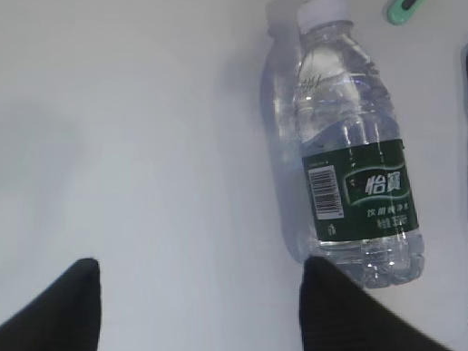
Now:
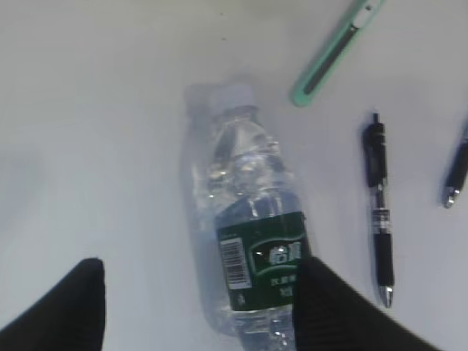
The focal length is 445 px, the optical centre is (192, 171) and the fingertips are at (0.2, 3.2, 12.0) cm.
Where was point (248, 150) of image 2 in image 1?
[340, 72]
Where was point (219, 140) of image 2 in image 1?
[307, 61]
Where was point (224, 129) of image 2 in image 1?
[312, 49]
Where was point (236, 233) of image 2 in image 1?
[328, 161]
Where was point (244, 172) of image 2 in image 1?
[336, 97]
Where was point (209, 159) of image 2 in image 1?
[294, 82]
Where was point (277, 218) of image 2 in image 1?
[374, 145]
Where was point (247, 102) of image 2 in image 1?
[340, 16]
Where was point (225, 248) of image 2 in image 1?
[314, 176]
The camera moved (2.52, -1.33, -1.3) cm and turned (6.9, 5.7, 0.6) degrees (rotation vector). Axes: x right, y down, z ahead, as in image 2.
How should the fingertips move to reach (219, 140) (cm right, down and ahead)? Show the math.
Match in image 1: (307, 61)
Lens distortion: small
Corrected for the turn = (307, 61) rotated by (-6.9, -5.7, -0.6) degrees = (258, 117)
Disparity in x = 258 - 219 = 39 px
Pixels from centre = 258 - 192 = 66 px
Depth = (focal length * move right - pixels from centre * move ahead) / disparity = (445 * 2.52 - 66 * (-1.3)) / 39 = (1121.4 - (-85.8)) / 39 = 1207.2 / 39 = 31.0 cm
Right of the camera = (x - centre x) * depth / focal length = (219 - 192) * 31.0 / 445 = 1.9 cm
Down from the camera = (y - centre y) * depth / focal length = (140 - 171) * 31.0 / 445 = -2.2 cm
From the fingertips = (right, down, depth) - fingertips = (1.9, -2.2, 31.0) - (0.2, 3.2, 12.0) = (1.7, -5.4, 19.0) cm
Is that point where the fingertips would close? no
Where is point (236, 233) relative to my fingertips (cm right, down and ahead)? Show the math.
Match in image 1: (328, 161)
Lens distortion: small
Corrected for the turn = (328, 161) rotated by (-6.9, -5.7, -0.6) degrees = (281, 213)
Disparity in x = 281 - 236 = 45 px
Pixels from centre = 281 - 192 = 89 px
Depth = (focal length * move right - pixels from centre * move ahead) / disparity = (445 * 2.52 - 89 * (-1.3)) / 45 = (1121.4 - (-115.7)) / 45 = 1237.1 / 45 = 27.5 cm
Right of the camera = (x - centre x) * depth / focal length = (236 - 192) * 27.5 / 445 = 2.7 cm
Down from the camera = (y - centre y) * depth / focal length = (233 - 171) * 27.5 / 445 = 3.8 cm
From the fingertips = (right, down, depth) - fingertips = (2.7, 3.8, 27.5) - (0.2, 3.2, 12.0) = (2.5, 0.6, 15.5) cm
Is that point where the fingertips would close? no
